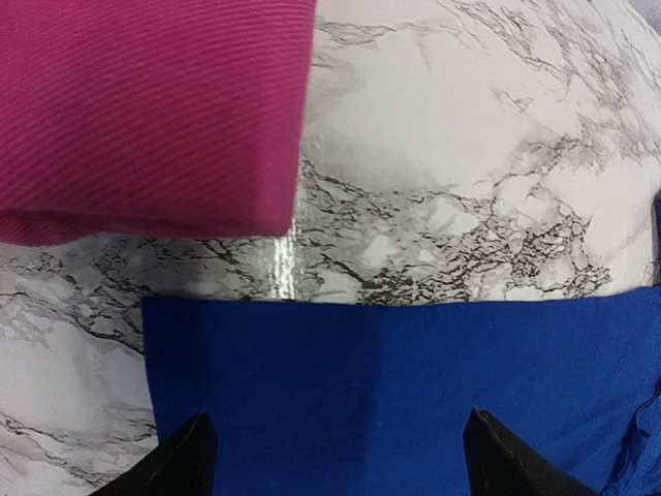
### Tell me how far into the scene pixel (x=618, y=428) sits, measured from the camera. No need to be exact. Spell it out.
Twenty-four centimetres

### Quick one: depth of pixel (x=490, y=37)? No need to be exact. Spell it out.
Sixteen centimetres

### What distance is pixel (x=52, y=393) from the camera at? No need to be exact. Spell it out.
Ten centimetres

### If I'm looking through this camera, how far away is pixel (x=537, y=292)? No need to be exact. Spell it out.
Eighteen centimetres

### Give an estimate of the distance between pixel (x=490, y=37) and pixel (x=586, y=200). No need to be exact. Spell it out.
Twelve centimetres

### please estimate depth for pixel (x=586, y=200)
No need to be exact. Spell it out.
Nineteen centimetres

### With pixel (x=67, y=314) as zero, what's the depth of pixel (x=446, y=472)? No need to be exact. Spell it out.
Six centimetres

